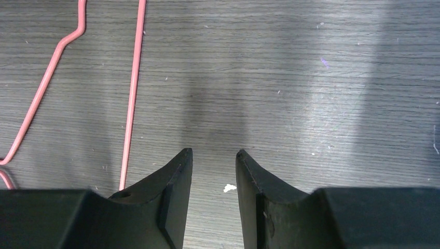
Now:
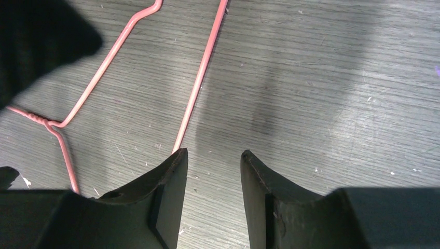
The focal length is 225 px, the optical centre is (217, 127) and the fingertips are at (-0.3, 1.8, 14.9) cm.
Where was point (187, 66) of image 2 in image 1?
[118, 87]
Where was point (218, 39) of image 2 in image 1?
[141, 59]
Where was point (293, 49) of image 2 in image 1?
[207, 58]
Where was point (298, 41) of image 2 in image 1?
[209, 51]
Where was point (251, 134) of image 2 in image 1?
[188, 141]
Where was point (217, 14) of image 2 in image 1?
[136, 36]
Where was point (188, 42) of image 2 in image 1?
[115, 65]
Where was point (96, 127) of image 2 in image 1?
[39, 161]
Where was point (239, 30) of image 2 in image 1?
[158, 48]
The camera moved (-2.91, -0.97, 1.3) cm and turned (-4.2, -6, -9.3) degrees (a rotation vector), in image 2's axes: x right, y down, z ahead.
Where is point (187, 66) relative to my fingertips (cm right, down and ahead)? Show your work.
In image 1: (118, 87)
Lens distortion: small
Without the rotation = (118, 87) rotated by (4.2, 6, 9.3) degrees = (152, 58)
Disparity in x = 152 − 187 = -35 px
Pixels from centre = 152 − 217 = -65 px
Depth = (focal length × move right − pixels from centre × move ahead) / disparity = (225 × (-2.91) − (-65) × 1.3) / (-35) = (-654.75 − (-84.5)) / (-35) = -570.25 / (-35) = 16.3 cm
Right of the camera = (x − centre x) × depth / focal length = (187 − 217) × 16.3 / 225 = -2.2 cm
Down from the camera = (y − centre y) × depth / focal length = (66 − 127) × 16.3 / 225 = -4.4 cm
From the fingertips = (right, down, depth) − fingertips = (-2.2, -4.4, 16.3) − (-0.3, 1.8, 14.9) = (-1.9, -6.2, 1.4) cm
If I closed now, would that point be between the fingertips? no
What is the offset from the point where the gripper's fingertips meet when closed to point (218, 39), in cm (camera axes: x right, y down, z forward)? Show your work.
In image 1: (141, 59)
Lens distortion: small
Without the rotation = (141, 59) rotated by (4.2, 6, 9.3) degrees = (178, 33)
Disparity in x = 178 − 218 = -40 px
Pixels from centre = 178 − 217 = -39 px
Depth = (focal length × move right − pixels from centre × move ahead) / disparity = (225 × (-2.91) − (-39) × 1.3) / (-40) = (-654.75 − (-50.7)) / (-40) = -604.05 / (-40) = 15.1 cm
Right of the camera = (x − centre x) × depth / focal length = (218 − 217) × 15.1 / 225 = 0.1 cm
Down from the camera = (y − centre y) × depth / focal length = (39 − 127) × 15.1 / 225 = -5.9 cm
From the fingertips = (right, down, depth) − fingertips = (0.1, -5.9, 15.1) − (-0.3, 1.8, 14.9) = (0.4, -7.7, 0.2) cm
If I closed now, would that point be between the fingertips? no
